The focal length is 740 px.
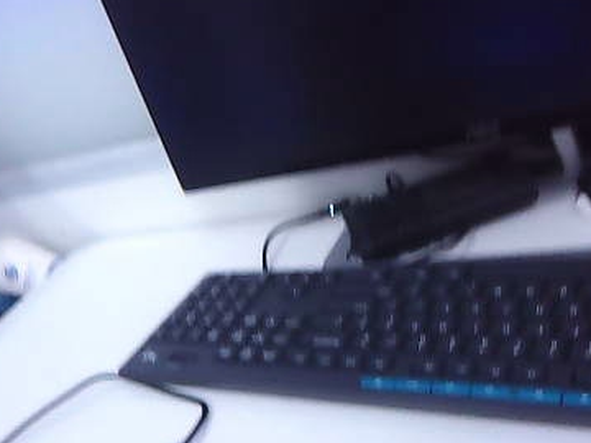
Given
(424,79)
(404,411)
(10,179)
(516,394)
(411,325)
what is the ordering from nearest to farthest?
(516,394) < (404,411) < (411,325) < (424,79) < (10,179)

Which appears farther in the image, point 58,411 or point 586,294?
point 58,411

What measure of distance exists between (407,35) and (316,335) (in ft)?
0.72

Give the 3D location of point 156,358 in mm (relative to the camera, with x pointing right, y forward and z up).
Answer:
(-106, 563, -106)

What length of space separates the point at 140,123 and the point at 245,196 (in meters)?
0.14

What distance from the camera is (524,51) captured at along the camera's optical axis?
519mm

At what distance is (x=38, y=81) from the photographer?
0.82 metres

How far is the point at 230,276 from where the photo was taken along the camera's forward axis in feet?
2.10

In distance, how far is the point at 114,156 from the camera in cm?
82.0

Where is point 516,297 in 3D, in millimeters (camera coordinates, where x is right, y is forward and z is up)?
(137, 482, -48)

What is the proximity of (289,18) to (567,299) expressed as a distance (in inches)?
10.87

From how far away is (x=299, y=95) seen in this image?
1.947 ft

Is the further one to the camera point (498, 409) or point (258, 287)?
point (258, 287)

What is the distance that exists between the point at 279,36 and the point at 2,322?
16.69 inches

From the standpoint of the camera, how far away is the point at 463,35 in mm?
527

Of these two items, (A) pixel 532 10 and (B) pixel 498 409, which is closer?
(B) pixel 498 409

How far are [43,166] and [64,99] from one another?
0.10 m

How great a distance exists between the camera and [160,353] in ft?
1.86

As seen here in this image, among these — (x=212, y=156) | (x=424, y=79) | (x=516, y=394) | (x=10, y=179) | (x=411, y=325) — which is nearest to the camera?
(x=516, y=394)

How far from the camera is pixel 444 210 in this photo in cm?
61.4

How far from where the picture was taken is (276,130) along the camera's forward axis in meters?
0.62

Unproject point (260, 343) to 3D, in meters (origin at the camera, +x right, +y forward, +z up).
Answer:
(-0.025, 0.530, -0.088)

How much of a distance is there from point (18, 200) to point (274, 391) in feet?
1.76
